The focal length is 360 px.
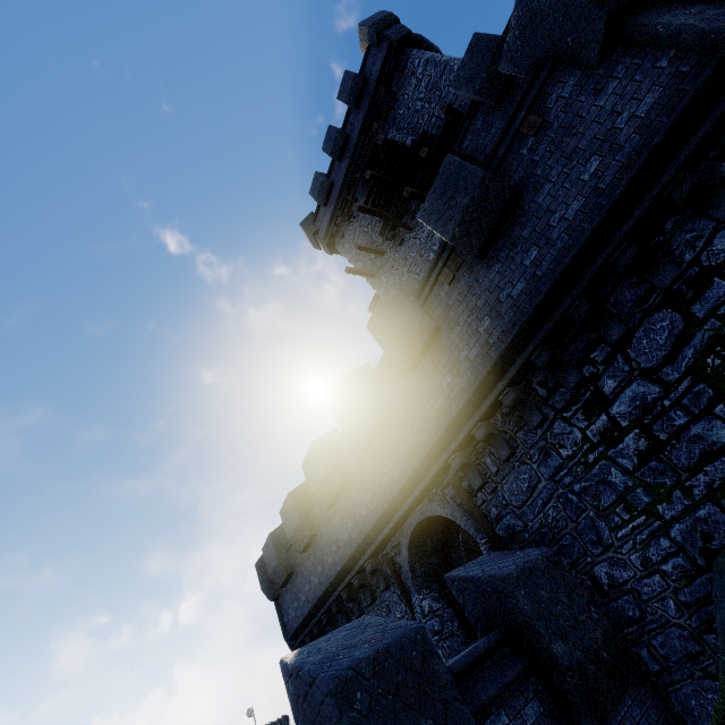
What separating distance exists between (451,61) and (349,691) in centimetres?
1905

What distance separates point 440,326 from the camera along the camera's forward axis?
8109 millimetres

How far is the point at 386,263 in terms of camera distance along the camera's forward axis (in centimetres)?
1762

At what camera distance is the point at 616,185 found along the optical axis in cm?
539

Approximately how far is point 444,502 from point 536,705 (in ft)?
13.9

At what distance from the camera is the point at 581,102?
19.0 feet

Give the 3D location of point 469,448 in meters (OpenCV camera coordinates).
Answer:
(2.40, 1.92, 8.14)

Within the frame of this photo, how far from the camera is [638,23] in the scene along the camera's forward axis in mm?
5020

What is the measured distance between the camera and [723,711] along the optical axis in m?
3.33

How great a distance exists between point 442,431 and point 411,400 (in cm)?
120

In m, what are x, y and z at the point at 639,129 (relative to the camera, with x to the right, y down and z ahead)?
(3.94, -3.31, 5.16)

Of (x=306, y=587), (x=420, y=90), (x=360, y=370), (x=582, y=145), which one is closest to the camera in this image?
(x=582, y=145)

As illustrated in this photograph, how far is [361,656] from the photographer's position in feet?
12.6

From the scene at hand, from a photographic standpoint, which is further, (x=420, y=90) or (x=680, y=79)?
(x=420, y=90)

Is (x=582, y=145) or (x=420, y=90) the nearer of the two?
(x=582, y=145)

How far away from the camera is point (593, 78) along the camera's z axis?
5645mm

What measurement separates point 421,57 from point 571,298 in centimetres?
1562

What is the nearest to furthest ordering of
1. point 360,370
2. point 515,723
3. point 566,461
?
1. point 515,723
2. point 566,461
3. point 360,370

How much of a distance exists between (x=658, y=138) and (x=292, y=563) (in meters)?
16.2

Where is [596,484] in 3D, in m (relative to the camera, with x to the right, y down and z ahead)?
(3.91, 2.03, 6.05)

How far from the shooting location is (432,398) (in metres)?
8.40

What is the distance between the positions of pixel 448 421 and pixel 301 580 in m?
10.1

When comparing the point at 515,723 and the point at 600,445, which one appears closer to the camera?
the point at 515,723
